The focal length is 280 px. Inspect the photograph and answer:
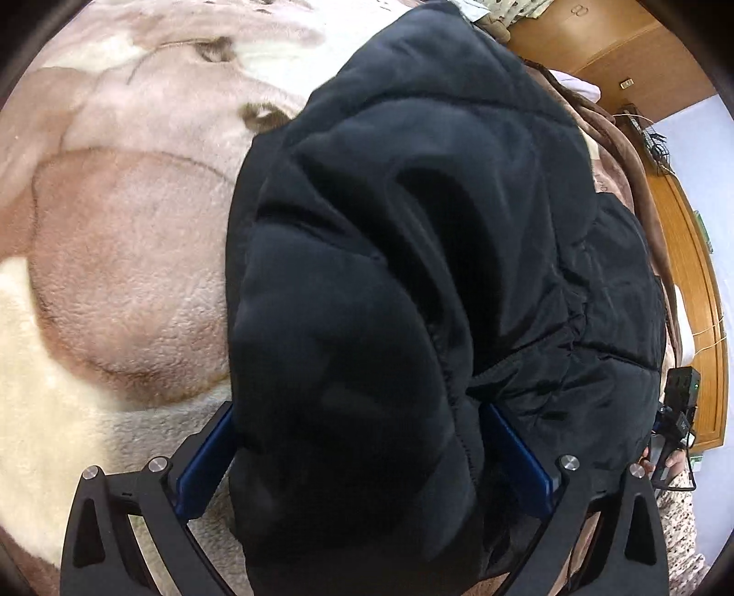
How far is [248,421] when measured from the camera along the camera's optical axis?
0.246 feet

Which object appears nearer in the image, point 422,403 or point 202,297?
point 422,403

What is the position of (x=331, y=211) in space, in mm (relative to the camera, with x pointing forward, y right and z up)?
(68, -8, 28)

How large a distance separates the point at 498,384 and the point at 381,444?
0.190 feet

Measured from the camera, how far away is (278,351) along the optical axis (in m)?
0.069

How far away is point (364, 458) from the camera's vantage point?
6.7 centimetres

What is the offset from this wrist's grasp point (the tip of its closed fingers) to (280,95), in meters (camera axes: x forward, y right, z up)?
(0.004, -0.054, 0.181)

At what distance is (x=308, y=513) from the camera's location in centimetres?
6.7

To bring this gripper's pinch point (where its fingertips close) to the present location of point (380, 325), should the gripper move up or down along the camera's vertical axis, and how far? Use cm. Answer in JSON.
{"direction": "up", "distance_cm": 3.4}

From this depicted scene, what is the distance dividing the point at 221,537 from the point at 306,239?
0.401 feet

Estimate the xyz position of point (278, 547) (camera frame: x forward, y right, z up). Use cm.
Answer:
(6.6, -2.7, -7.3)

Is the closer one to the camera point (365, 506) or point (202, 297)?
point (365, 506)

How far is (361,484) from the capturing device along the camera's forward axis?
6.6 cm

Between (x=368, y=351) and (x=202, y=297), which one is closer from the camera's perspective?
(x=368, y=351)

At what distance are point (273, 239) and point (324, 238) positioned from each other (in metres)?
0.015

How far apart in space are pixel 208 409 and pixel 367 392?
0.069 meters

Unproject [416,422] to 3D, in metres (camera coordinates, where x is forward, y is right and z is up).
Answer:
(0.066, 0.013, -0.025)

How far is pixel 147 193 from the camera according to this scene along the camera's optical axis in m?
0.092

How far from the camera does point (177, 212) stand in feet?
0.325

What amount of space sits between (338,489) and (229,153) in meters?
0.153

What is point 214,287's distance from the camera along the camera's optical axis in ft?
0.340

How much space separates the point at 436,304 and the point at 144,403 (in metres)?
0.109

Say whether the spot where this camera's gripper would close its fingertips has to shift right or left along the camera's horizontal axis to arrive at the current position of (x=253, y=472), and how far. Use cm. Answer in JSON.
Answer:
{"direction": "left", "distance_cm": 3.5}

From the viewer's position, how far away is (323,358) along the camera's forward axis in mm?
68

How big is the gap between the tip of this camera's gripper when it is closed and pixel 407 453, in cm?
6.5
